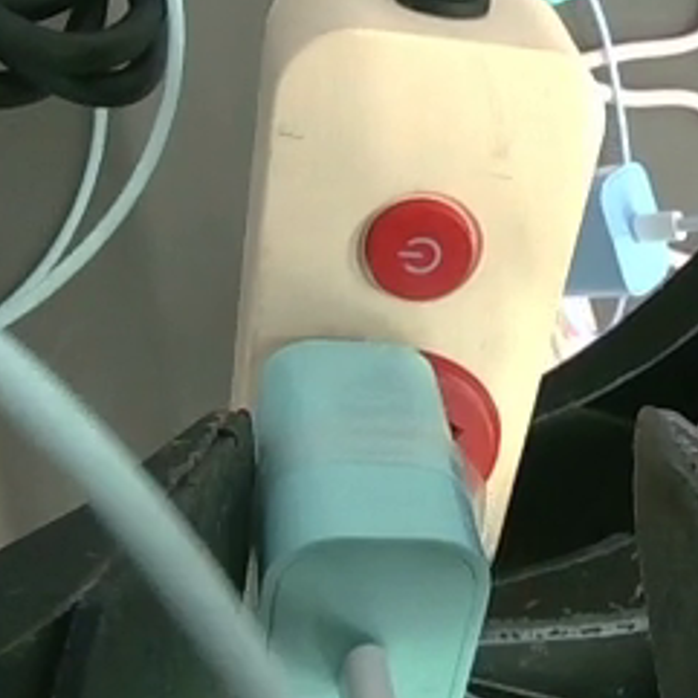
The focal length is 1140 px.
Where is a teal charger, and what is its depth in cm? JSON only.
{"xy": [372, 551], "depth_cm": 12.6}
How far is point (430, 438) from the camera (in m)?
0.141
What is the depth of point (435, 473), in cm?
13.5
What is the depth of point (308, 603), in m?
0.128
